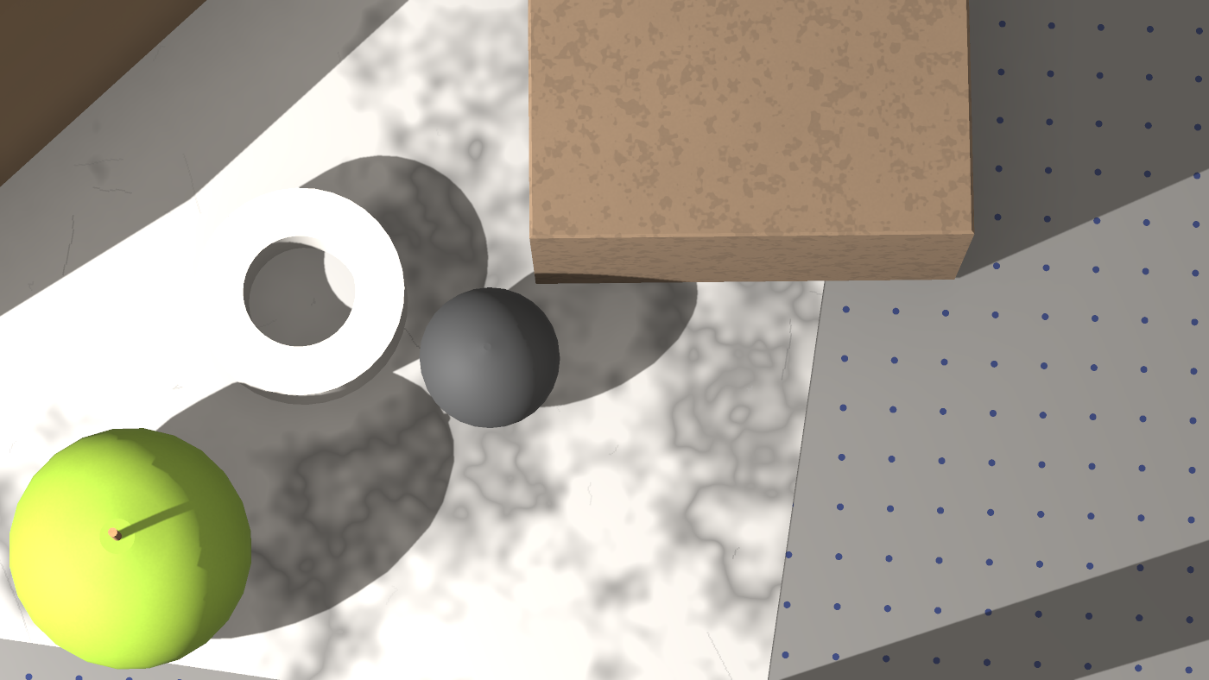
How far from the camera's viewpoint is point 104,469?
1155 mm

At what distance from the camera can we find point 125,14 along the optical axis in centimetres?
118.1

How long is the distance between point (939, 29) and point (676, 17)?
7.2 centimetres

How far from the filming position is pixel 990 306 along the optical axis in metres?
1.218

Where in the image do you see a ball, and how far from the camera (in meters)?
(490, 357), 1.176 meters

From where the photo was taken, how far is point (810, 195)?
45.19 inches

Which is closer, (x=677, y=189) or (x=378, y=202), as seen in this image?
(x=677, y=189)

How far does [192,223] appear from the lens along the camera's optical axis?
122.3 cm

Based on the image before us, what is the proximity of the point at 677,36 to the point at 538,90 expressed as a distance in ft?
0.134

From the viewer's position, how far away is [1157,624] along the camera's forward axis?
1203 mm

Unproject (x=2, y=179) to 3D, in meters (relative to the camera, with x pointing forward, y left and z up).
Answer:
(1.221, 0.174, 0.046)

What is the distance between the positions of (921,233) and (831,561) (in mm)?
112

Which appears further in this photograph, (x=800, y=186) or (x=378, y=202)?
(x=378, y=202)

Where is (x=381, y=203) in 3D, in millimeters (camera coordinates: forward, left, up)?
(1224, 65, 40)

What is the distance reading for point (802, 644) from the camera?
120.3 centimetres

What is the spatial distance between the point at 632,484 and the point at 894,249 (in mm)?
106

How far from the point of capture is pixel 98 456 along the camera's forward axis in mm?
1159
